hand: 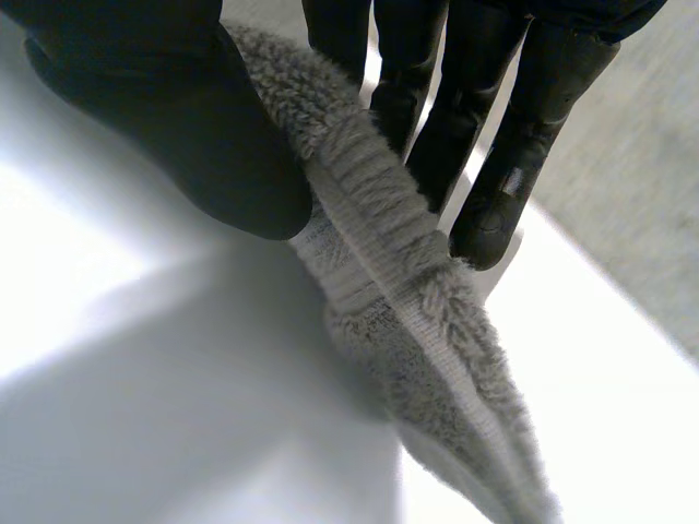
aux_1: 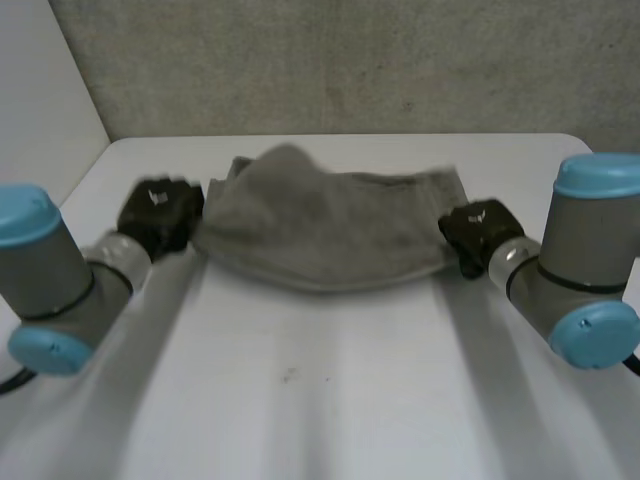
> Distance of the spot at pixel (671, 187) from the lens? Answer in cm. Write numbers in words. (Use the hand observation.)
fifty centimetres
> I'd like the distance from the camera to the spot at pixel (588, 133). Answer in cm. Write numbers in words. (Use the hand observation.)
fifty-three centimetres
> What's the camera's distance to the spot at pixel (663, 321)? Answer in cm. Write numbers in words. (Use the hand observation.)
fifty-four centimetres
